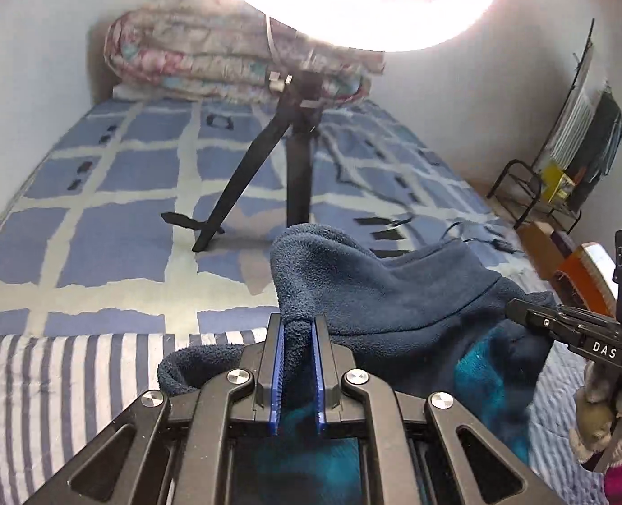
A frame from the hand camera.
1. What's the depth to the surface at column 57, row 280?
0.19 m.
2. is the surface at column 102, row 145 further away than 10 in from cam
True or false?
True.
